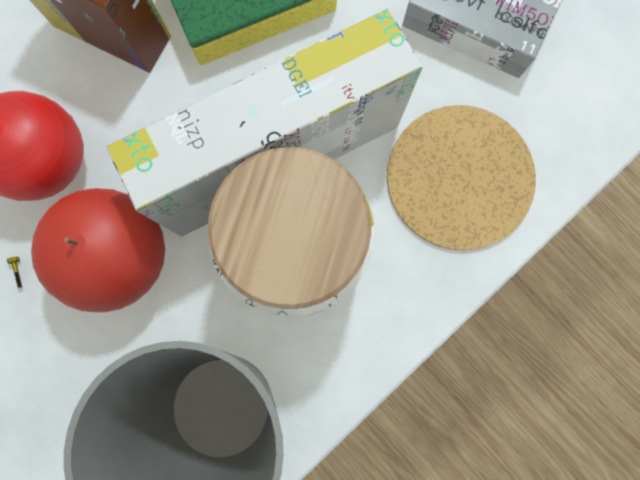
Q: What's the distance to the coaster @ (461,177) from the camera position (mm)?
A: 342 millimetres, roughly.
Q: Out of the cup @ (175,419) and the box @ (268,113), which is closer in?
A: The box is in front.
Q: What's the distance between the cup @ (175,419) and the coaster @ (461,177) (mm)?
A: ~230 millimetres
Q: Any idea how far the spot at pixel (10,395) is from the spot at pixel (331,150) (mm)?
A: 245 millimetres or so.
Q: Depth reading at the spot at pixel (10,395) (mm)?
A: Looks like 326 millimetres.
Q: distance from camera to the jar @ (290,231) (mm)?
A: The depth is 245 millimetres.
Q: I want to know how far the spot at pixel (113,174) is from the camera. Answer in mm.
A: It's about 346 millimetres away.
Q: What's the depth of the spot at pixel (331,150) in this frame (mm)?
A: It's roughly 323 millimetres from the lens.
